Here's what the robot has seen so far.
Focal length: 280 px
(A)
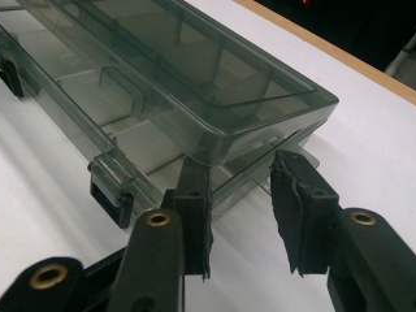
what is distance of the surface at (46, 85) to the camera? Somewhere near 135 mm.
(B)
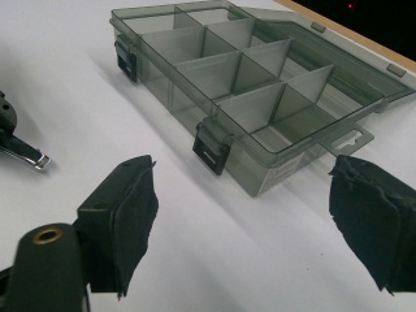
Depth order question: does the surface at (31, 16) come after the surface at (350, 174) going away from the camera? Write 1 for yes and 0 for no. 1
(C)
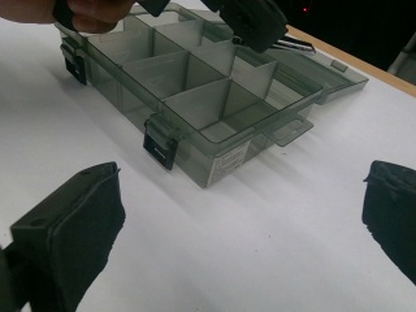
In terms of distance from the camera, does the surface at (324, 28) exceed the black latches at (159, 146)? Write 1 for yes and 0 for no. 1
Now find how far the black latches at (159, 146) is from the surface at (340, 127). They're about 181 mm apart.
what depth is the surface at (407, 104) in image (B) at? It's roughly 288 mm from the lens.
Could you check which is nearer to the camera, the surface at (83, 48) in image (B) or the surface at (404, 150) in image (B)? The closer one is the surface at (404, 150) in image (B).
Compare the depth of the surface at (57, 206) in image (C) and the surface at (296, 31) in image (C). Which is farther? It's the surface at (296, 31) in image (C).
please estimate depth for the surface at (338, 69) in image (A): I'd estimate 320 mm.
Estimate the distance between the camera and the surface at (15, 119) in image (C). Close to 204 mm.
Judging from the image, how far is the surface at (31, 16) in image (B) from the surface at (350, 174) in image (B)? Around 349 mm, point to point.
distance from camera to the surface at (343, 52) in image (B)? 344 mm, roughly.
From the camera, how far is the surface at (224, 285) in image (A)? I'd estimate 131 mm.
